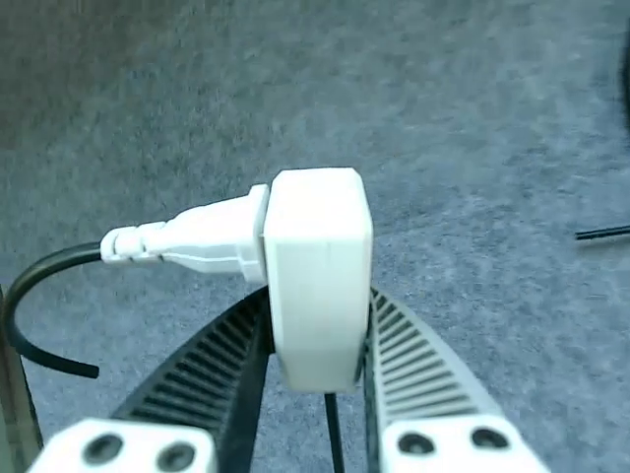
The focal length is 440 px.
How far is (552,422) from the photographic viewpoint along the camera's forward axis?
0.216m

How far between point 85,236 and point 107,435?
308 millimetres

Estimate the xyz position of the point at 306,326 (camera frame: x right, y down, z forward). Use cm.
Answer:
(-0.2, 2.2, 11.1)

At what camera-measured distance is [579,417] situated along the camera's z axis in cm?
21.1

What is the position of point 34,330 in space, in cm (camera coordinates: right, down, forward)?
(-23.4, 7.8, 37.5)

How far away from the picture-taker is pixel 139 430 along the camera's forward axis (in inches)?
2.95

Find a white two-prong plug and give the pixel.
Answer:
[197, 236]

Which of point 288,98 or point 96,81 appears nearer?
point 288,98

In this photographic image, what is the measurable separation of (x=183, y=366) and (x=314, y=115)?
19.5 centimetres

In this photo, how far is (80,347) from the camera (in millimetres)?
353

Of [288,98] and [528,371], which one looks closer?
[528,371]

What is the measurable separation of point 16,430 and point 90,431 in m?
0.412

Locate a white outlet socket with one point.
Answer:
[317,256]

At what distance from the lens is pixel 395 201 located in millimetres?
243

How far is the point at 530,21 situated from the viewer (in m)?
0.212

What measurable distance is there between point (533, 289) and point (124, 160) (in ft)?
0.913

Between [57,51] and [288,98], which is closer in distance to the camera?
[288,98]

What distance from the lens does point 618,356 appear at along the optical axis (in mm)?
203

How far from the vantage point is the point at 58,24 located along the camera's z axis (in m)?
0.347
